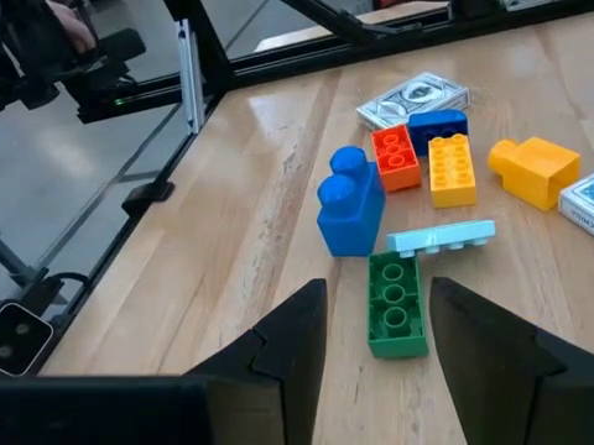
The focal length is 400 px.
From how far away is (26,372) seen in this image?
31.6 cm

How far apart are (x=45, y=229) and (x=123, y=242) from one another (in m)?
2.200

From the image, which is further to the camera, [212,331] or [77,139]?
[77,139]

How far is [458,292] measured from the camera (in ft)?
0.296

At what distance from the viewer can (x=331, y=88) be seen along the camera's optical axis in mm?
505

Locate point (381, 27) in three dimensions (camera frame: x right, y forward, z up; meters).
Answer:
(0.110, 0.510, 0.253)

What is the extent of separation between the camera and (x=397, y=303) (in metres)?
0.226

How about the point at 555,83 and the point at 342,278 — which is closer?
the point at 342,278

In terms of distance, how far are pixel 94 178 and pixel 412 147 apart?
256.7cm

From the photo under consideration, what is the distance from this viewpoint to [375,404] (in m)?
0.213

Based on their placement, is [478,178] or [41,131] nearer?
[478,178]

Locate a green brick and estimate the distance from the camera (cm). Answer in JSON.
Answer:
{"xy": [397, 303], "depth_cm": 22.6}

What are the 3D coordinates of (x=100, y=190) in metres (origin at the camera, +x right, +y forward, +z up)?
(-1.095, 2.373, 0.177)

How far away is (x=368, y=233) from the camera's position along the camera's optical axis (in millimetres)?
281

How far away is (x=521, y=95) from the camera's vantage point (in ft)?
1.175

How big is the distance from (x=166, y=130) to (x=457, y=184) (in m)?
2.656

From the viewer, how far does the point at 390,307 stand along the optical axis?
0.229 m

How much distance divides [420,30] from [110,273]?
1.465 feet
